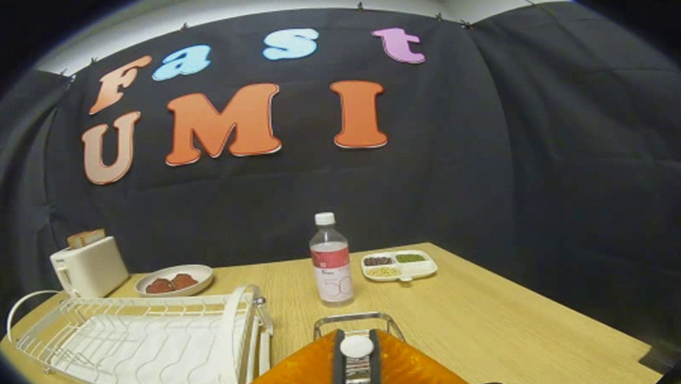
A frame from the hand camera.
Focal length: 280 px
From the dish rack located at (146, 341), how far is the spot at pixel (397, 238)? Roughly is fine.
70 centimeters.
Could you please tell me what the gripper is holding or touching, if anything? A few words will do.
Nothing that can be seen.
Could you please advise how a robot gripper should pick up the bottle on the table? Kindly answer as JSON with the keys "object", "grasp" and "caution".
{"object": "bottle", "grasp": "close the gripper around the sides of the body and lift it straight up", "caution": "grip gently to avoid squashing it, and keep it upright"}
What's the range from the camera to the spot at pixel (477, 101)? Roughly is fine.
82 centimeters.
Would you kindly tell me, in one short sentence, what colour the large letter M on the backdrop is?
The large letter M is orange.
